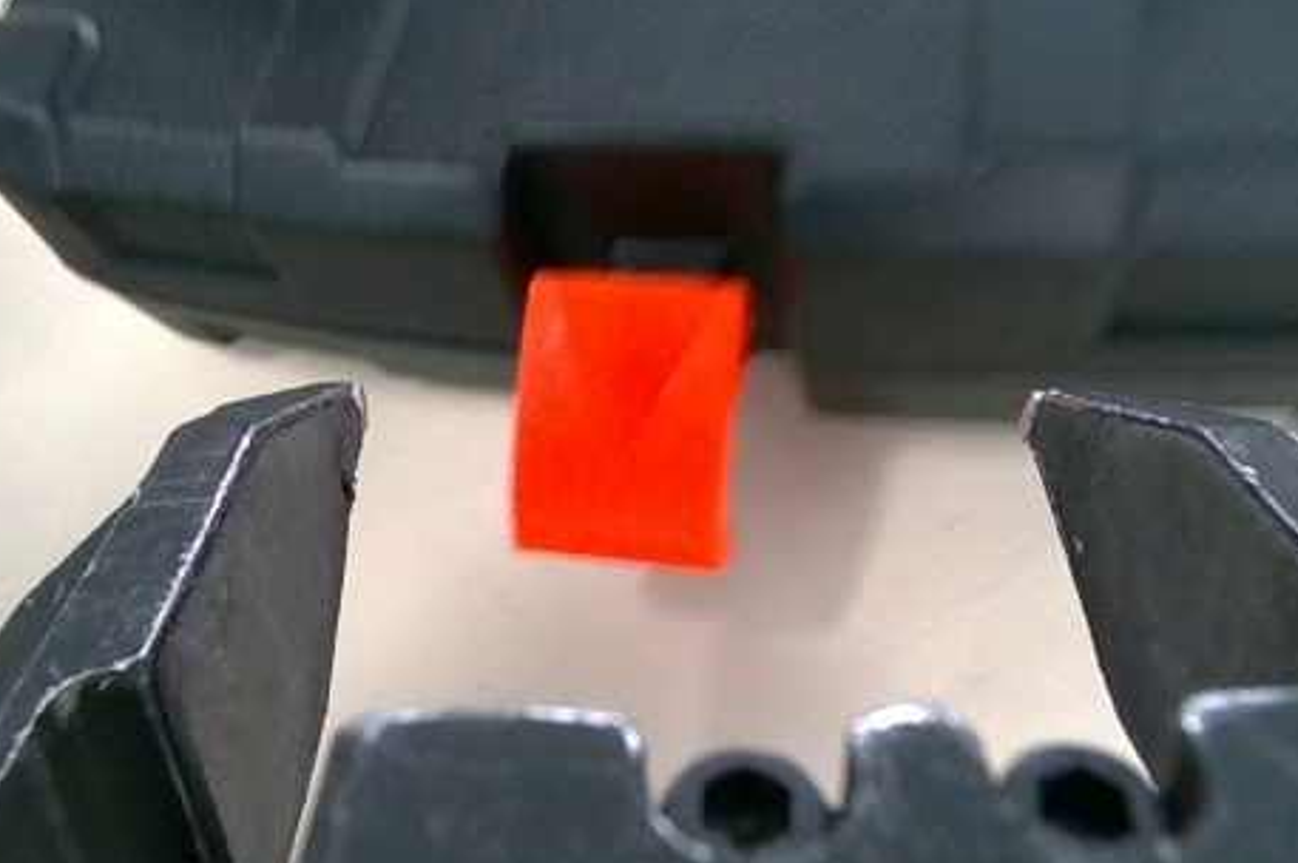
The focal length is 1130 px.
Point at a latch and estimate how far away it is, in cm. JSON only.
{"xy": [634, 407], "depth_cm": 13.9}
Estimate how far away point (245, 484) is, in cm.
7.4
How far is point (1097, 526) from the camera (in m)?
0.092
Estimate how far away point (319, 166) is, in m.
0.149
